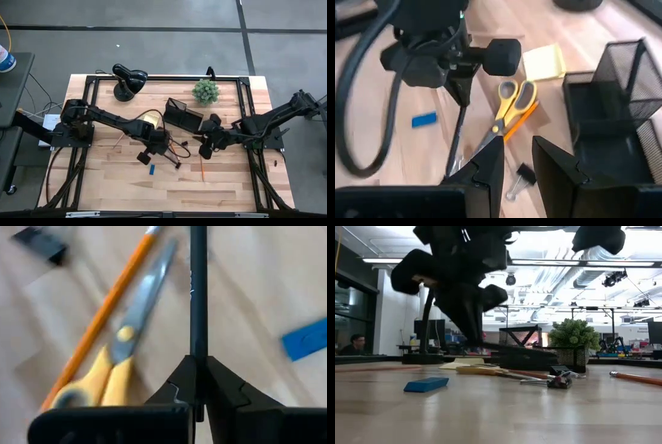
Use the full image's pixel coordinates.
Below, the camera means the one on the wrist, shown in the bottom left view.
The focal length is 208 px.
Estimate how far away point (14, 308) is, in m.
0.158
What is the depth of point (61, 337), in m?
0.157
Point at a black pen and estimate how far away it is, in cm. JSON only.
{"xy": [198, 290], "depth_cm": 10.2}
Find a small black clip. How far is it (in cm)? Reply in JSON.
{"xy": [41, 242], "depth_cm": 15.4}
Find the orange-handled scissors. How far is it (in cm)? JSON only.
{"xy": [124, 338], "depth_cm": 15.2}
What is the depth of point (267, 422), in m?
0.041
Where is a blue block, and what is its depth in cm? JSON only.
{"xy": [316, 335], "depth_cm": 14.8}
